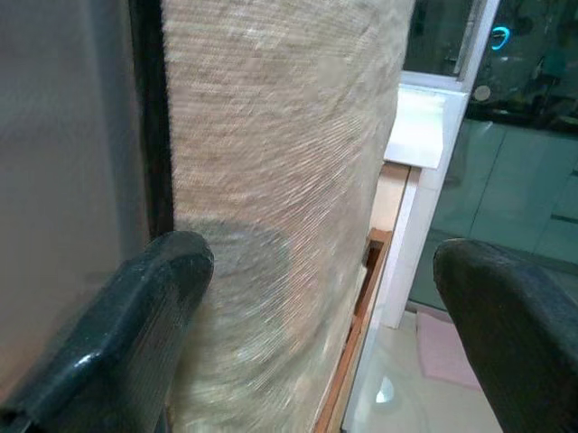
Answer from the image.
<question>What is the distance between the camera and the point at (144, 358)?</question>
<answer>2.5 in</answer>
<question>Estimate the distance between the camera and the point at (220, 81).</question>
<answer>4.0 in</answer>
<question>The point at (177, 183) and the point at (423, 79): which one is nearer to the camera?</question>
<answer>the point at (177, 183)</answer>
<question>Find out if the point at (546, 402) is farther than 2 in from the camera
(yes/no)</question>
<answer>yes</answer>
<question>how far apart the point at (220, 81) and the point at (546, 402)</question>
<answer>4.0 in</answer>
